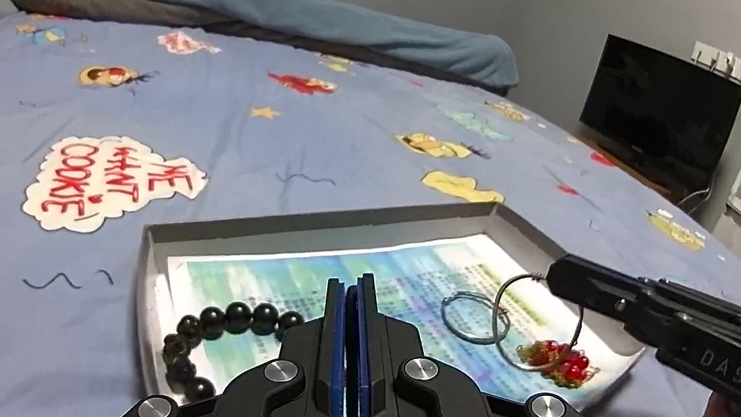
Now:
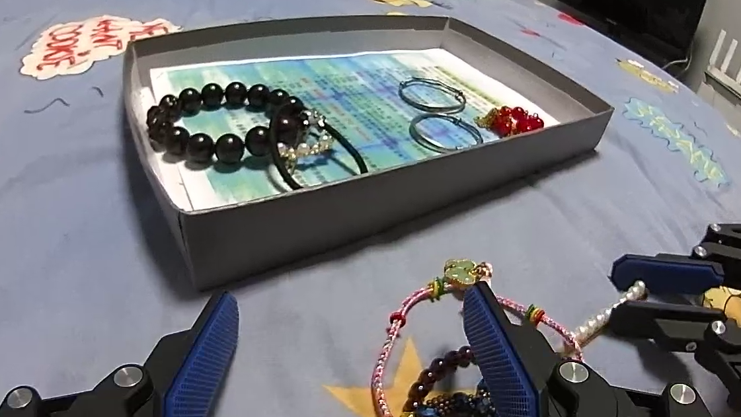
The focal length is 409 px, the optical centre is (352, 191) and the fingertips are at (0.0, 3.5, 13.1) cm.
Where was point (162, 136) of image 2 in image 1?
[183, 381]
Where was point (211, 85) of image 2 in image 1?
[237, 305]
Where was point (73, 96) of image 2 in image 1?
[78, 273]
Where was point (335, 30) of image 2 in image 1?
[377, 223]
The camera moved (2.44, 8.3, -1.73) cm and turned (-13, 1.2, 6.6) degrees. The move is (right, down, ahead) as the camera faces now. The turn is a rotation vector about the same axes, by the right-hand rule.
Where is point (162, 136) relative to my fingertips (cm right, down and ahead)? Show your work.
In image 1: (183, 381)
Lens distortion: too large to triangulate
Depth by eye ≈ 18.6 cm
Right of the camera ≈ -9.4 cm
Down from the camera ≈ -2.7 cm
From the fingertips = (right, down, depth) - fingertips = (-9.4, -2.7, 18.6) - (0.0, 3.5, 13.1) = (-9.4, -6.2, 5.5) cm
Between the fingers? no
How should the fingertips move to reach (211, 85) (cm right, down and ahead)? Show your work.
In image 1: (237, 305)
Lens distortion: too large to triangulate
Depth by eye ≈ 22.8 cm
Right of the camera ≈ -8.5 cm
Down from the camera ≈ -6.3 cm
From the fingertips = (right, down, depth) - fingertips = (-8.5, -6.3, 22.8) - (0.0, 3.5, 13.1) = (-8.5, -9.8, 9.7) cm
Between the fingers? no
